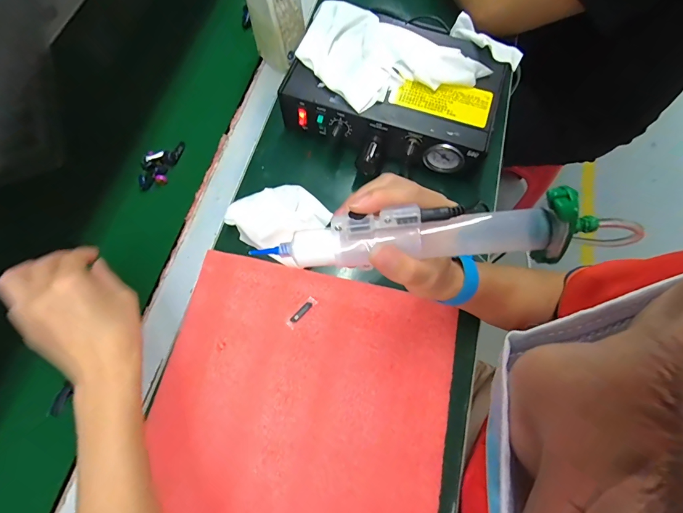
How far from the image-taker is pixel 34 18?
446mm

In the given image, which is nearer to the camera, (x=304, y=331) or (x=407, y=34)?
(x=304, y=331)

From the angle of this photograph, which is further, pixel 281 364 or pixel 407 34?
pixel 407 34

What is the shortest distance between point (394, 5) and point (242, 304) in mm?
521

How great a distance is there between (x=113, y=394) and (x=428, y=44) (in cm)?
45.2

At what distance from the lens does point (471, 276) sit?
28.2 cm

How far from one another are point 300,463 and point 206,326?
0.154m

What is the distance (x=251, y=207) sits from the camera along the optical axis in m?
0.377

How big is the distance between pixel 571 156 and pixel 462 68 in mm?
574

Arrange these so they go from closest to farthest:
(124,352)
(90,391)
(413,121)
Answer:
(90,391) → (124,352) → (413,121)

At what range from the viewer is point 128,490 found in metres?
0.217

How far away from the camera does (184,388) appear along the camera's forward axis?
320mm

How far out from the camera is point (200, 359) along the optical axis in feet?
1.082

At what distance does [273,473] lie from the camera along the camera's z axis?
300 mm

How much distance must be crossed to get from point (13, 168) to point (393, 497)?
0.527 metres

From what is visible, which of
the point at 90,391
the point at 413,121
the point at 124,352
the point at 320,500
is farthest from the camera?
the point at 413,121

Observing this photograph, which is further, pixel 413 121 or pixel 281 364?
pixel 413 121

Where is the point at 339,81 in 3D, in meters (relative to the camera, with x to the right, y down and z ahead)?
(-0.002, -0.190, 0.373)

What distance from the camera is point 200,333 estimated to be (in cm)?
33.7

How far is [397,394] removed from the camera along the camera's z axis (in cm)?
32.6

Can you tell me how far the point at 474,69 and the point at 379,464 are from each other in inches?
16.14

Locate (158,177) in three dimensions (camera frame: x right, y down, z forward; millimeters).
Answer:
(-211, -91, 398)

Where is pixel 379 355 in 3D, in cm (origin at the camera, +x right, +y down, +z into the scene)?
(3.7, 9.6, 33.6)
